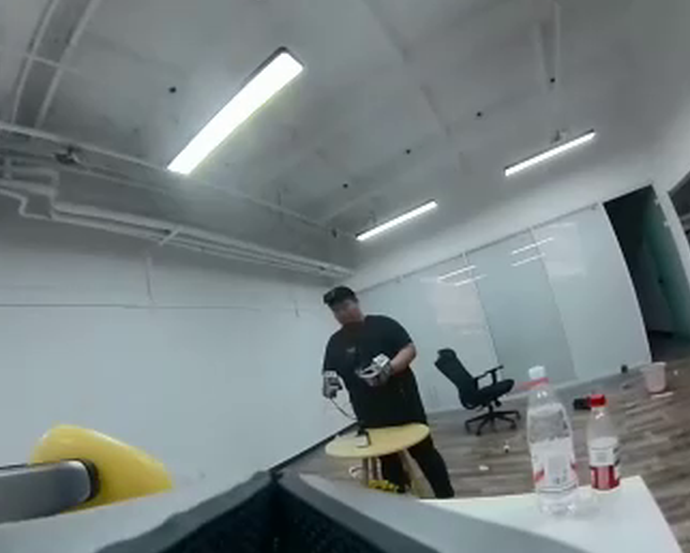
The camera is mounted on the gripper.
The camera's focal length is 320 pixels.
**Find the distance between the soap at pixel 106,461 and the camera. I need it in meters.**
0.127 m

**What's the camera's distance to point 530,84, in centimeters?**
374.5 cm

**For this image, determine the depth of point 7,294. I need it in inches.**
66.1 in

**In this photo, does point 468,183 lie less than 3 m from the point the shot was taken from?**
no

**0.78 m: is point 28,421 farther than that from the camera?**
yes

